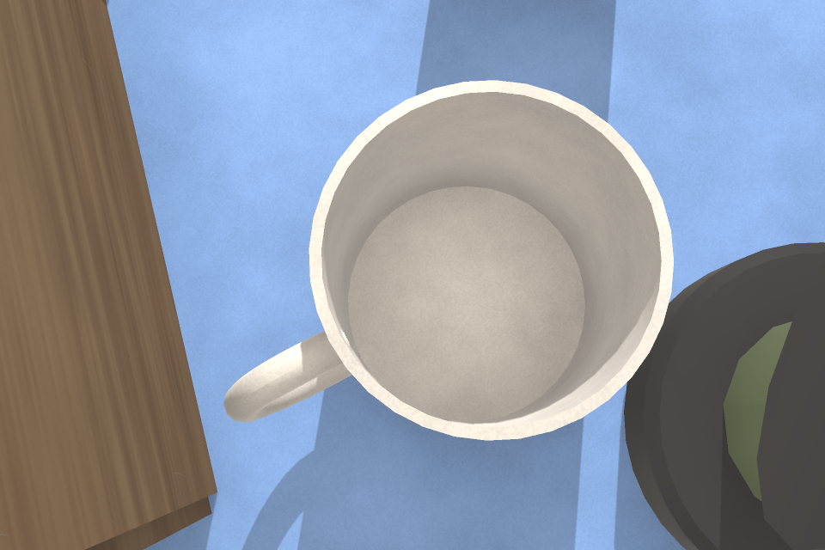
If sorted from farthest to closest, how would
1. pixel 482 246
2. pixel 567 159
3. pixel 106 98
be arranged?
pixel 482 246, pixel 106 98, pixel 567 159

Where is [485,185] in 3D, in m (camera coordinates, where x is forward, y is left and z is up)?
(0.327, -0.026, 0.031)

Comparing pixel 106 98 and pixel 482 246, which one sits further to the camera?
pixel 482 246

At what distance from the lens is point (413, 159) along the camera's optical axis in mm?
279

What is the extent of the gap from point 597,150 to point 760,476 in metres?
0.090

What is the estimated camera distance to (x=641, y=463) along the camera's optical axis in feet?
0.995

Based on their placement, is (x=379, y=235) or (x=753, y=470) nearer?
(x=753, y=470)

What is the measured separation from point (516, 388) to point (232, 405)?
4.40 inches

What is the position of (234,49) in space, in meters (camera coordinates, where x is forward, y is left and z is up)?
(0.343, 0.065, 0.083)

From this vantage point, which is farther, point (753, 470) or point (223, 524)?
point (223, 524)

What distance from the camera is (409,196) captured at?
324 mm

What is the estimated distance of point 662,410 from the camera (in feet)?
0.951

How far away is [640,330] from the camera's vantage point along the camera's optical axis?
0.231 metres

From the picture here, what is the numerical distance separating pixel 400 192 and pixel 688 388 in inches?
4.38

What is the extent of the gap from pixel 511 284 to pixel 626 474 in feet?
0.250

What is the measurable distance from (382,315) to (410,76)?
0.089m

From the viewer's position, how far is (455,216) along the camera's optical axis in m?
0.330

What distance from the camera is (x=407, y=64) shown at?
0.342 meters

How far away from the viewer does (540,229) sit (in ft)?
1.081

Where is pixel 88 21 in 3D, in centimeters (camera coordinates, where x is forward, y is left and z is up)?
(31.1, 10.7, 8.4)

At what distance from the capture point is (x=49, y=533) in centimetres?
17.4

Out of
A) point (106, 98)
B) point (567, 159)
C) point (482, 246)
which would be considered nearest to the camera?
point (567, 159)

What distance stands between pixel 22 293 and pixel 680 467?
0.643 ft
